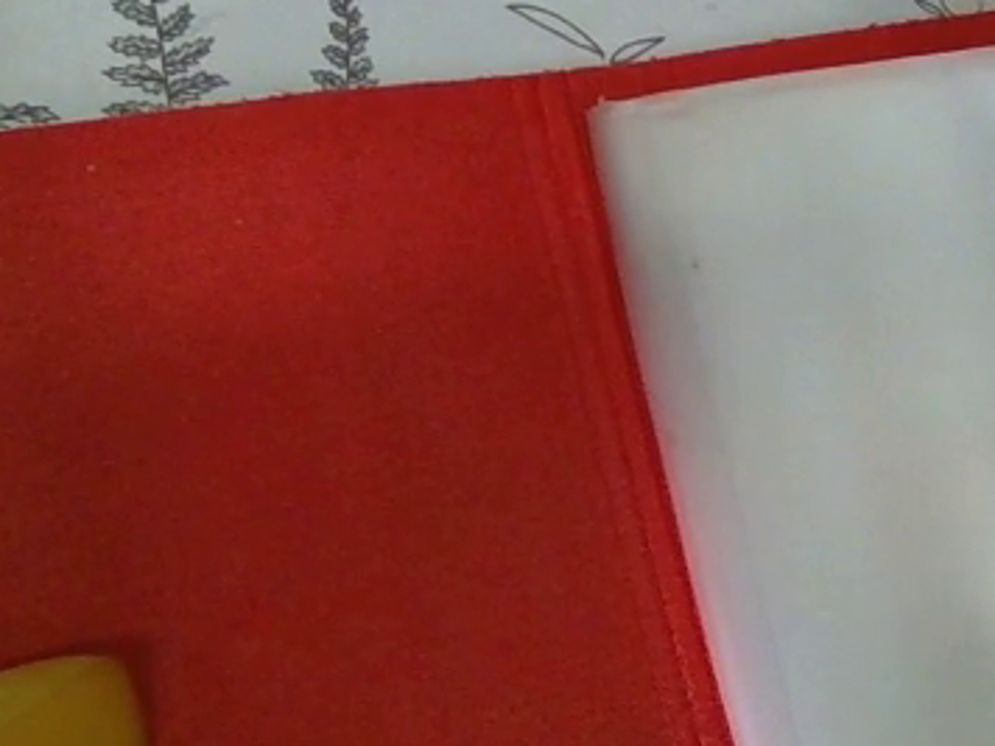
To get the tool pointing straight at the card holder @ (261, 470), which way do I go and by how much?
[A] 4.1 centimetres to the left; 1.1 centimetres up
[B] 4.1 centimetres to the right; 1.1 centimetres up

A

how far away is the card holder @ (261, 470) from the camera in this shot
[A] 6.6 centimetres
[B] 17.0 centimetres
[C] 10.6 centimetres

C

